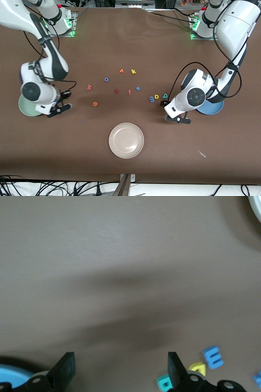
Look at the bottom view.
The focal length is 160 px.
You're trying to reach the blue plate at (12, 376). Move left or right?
left
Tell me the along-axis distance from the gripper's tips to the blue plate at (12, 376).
2.0 inches
